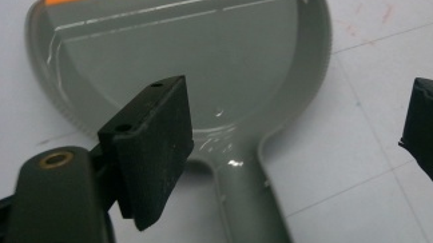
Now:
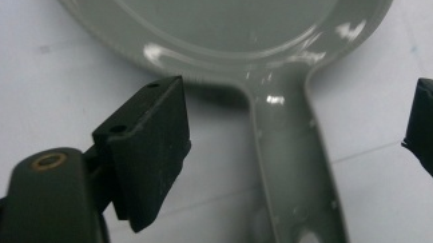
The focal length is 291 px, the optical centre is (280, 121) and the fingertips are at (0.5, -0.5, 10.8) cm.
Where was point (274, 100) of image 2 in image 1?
[236, 164]
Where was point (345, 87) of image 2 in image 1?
[301, 144]
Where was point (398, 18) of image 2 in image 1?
[342, 78]
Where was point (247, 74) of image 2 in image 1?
[210, 147]
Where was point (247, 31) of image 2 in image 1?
[214, 108]
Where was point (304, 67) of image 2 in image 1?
[257, 135]
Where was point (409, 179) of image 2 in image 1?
[369, 219]
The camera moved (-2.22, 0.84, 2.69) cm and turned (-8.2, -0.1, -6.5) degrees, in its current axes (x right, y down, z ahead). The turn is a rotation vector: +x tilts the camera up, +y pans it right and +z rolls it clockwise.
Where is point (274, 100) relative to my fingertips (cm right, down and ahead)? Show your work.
In image 1: (236, 164)
Lens distortion: small
With the camera's turn undone = (236, 164) rotated by (8.2, 0.1, 6.5) degrees = (235, 117)
Parallax in x = 235 − 274 = -39 px
Pixels from centre = 235 − 280 = -45 px
Depth = (focal length × move right − pixels from centre × move ahead) / parallax = (291 × (-2.22) − (-45) × 2.69) / (-39) = (-646.02 − (-121.05)) / (-39) = -524.97 / (-39) = 13.5 cm
Right of the camera = (x − centre x) × depth / focal length = (274 − 280) × 13.5 / 291 = -0.3 cm
Down from the camera = (y − centre y) × depth / focal length = (100 − 121) × 13.5 / 291 = -1.0 cm
From the fingertips = (right, down, depth) − fingertips = (-0.3, -1.0, 13.5) − (0.5, -0.5, 10.8) = (-0.8, -0.5, 2.7) cm
Is that point where the fingertips would close? no
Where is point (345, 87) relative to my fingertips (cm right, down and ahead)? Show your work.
In image 1: (301, 144)
Lens distortion: small
With the camera's turn undone = (301, 144) rotated by (8.2, 0.1, 6.5) degrees = (301, 105)
Parallax in x = 301 − 345 = -44 px
Pixels from centre = 301 − 280 = 21 px
Depth = (focal length × move right − pixels from centre × move ahead) / parallax = (291 × (-2.22) − 21 × 2.69) / (-44) = (-646.02 − 56.49) / (-44) = -702.51 / (-44) = 16.0 cm
Right of the camera = (x − centre x) × depth / focal length = (345 − 280) × 16.0 / 291 = 3.6 cm
Down from the camera = (y − centre y) × depth / focal length = (87 − 121) × 16.0 / 291 = -1.9 cm
From the fingertips = (right, down, depth) − fingertips = (3.6, -1.9, 16.0) − (0.5, -0.5, 10.8) = (3.1, -1.4, 5.2) cm
Is that point where the fingertips would close? no
